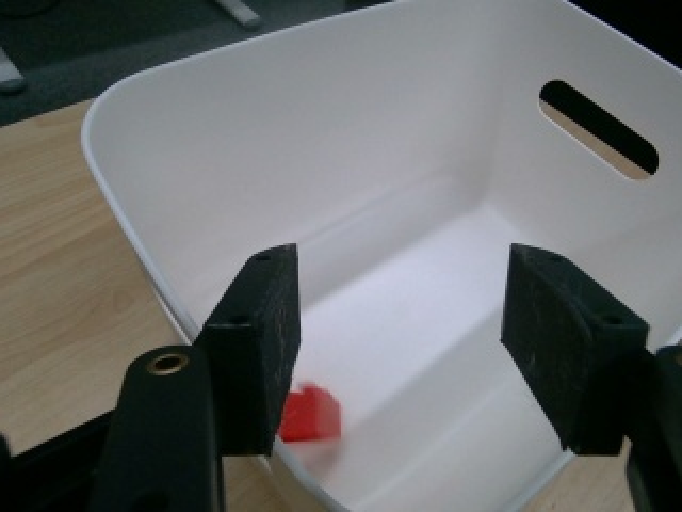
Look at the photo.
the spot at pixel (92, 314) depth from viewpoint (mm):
268
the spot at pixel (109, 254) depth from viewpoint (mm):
292
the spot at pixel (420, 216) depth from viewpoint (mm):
335
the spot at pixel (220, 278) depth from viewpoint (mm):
275
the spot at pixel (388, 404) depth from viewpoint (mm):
256
